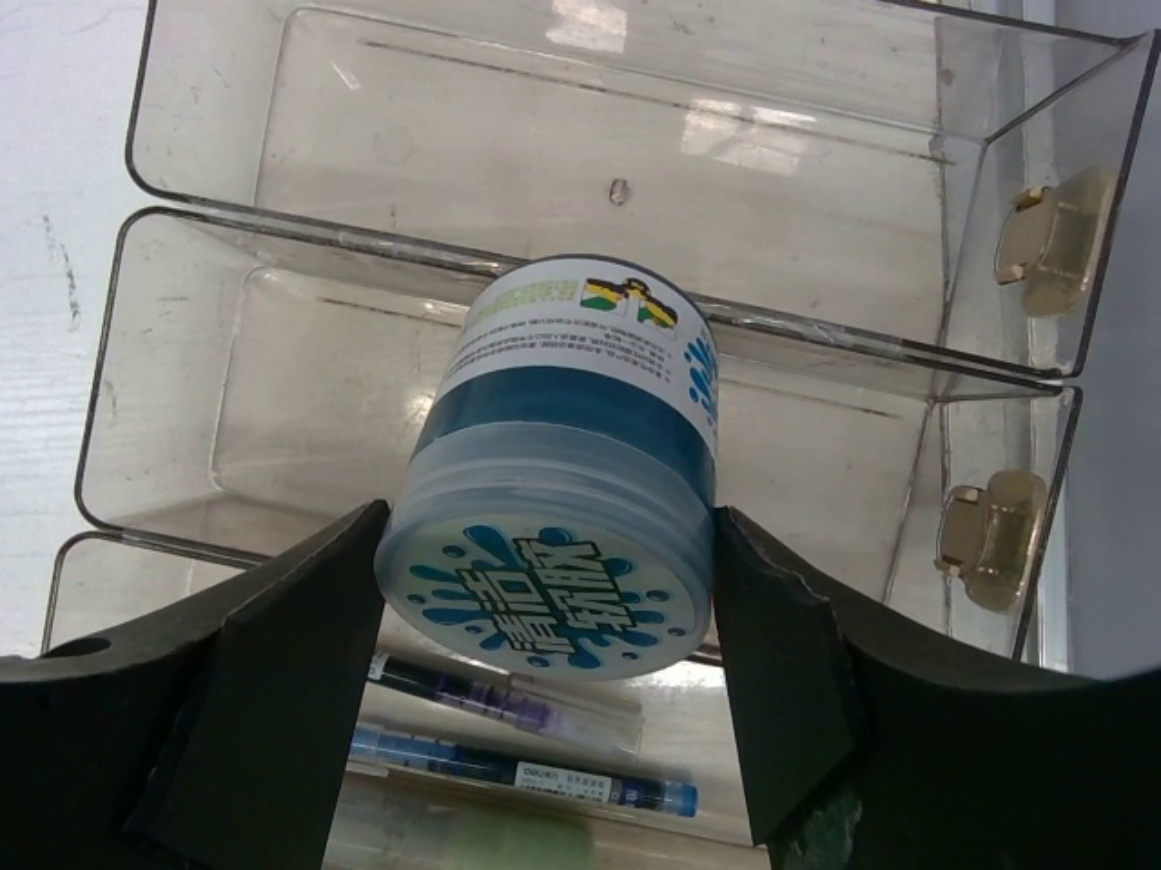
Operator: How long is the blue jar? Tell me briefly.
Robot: Maybe 0.092m.
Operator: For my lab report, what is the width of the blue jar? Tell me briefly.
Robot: I'd say 0.057m.
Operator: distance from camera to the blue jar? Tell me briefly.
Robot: The depth is 0.118m.
